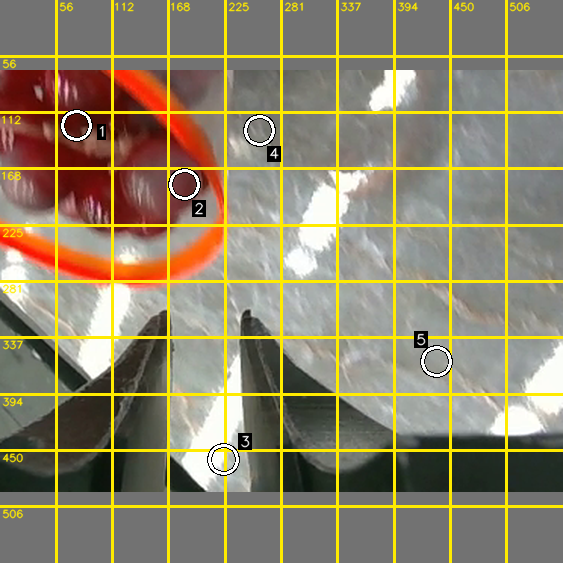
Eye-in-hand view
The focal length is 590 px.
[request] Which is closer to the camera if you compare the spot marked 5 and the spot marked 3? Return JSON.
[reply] {"value": "spot marked 5"}
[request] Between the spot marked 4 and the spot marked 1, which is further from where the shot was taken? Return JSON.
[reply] {"value": "spot marked 4"}
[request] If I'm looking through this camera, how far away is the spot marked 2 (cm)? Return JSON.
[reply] {"value_cm": 14}
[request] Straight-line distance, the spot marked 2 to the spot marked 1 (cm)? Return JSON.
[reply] {"value_cm": 3}
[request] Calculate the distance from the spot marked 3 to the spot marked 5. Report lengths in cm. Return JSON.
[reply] {"value_cm": 13}
